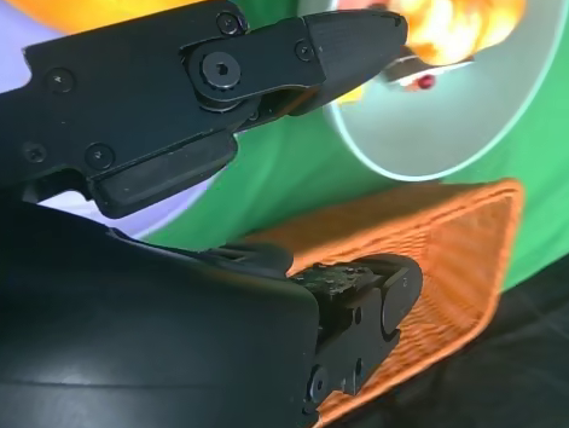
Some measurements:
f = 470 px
Input: Does the bowl at (x=528, y=58) lie beyond 10 centimetres of the camera?
Output: yes
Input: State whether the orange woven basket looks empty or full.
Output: Mostly empty, as far as visible
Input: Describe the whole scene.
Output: A black two-fingered gripper reaches in from the left over a green cloth. An orange woven basket lies beneath the lower finger, and a pale bowl holding a bright orange item and other small things is at the upper right. Part of a lavender round container shows behind the gripper on the left, and the lower right corner is dark.
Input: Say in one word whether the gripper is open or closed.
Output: Open
Input: Am I right that pixel (x=465, y=423) is closer to the camera than pixel (x=245, y=201), or not?
Output: no
